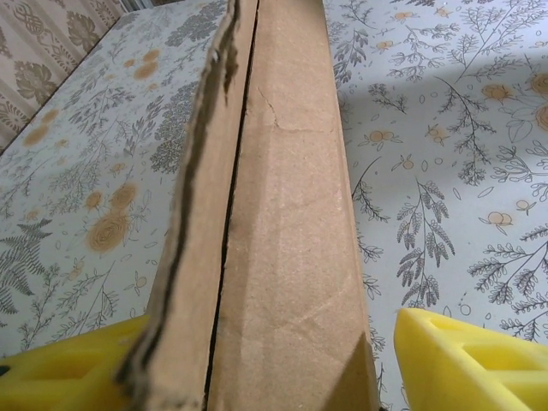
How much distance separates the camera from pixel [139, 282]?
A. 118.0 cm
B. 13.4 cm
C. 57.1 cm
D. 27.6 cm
D.
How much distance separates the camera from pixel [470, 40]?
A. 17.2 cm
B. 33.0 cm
B.
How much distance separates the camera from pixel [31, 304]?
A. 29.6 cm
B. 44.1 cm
A.
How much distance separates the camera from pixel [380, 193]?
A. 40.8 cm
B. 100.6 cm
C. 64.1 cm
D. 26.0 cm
D.
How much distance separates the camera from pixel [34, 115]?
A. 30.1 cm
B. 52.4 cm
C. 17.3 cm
B.
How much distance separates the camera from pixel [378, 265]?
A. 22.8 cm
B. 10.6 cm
A.
